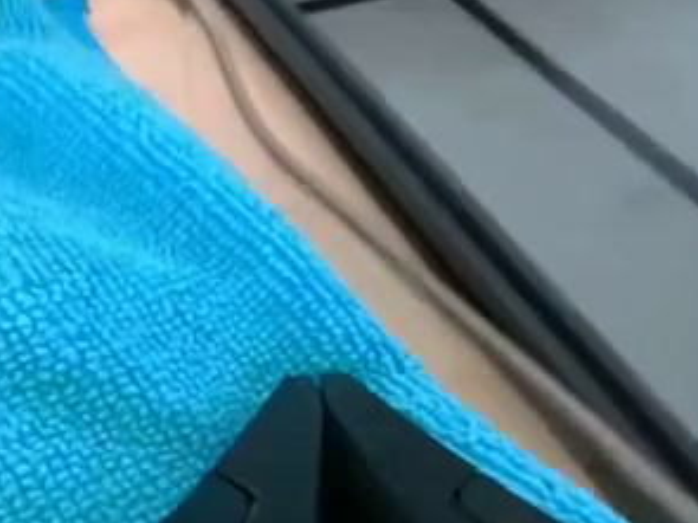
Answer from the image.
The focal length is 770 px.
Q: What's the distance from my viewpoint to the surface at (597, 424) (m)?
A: About 0.219m
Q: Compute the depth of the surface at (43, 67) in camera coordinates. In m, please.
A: About 0.131m
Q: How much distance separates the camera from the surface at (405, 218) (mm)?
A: About 284mm
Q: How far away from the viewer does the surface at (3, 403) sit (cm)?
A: About 9.5cm
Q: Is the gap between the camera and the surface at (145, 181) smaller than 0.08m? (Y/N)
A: N
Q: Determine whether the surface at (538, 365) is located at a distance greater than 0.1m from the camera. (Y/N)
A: Y
